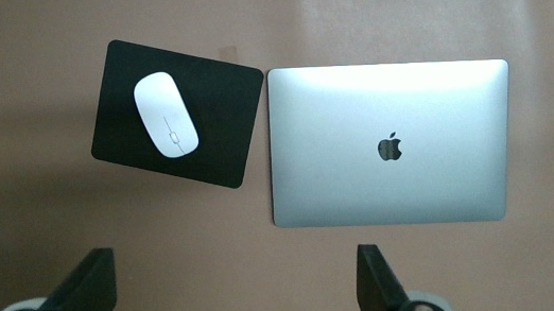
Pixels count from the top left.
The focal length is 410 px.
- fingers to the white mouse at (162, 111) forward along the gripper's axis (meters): 0.353
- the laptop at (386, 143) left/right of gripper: right
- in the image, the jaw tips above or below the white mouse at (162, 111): below
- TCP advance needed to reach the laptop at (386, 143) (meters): 0.361
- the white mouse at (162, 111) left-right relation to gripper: left
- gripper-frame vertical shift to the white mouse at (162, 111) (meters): 0.017 up
